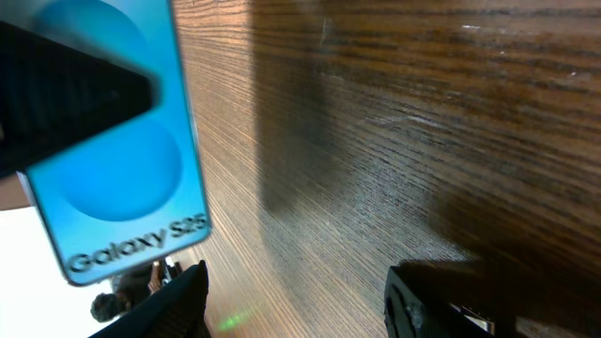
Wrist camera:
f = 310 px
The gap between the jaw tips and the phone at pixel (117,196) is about 8.8 centimeters.
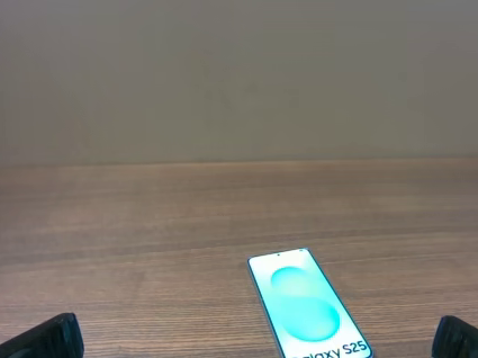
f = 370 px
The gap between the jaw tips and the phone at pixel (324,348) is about 21.1 centimeters.
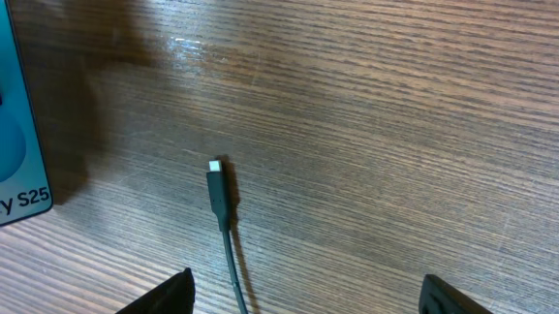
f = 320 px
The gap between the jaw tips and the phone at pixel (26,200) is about 20.3 centimeters.
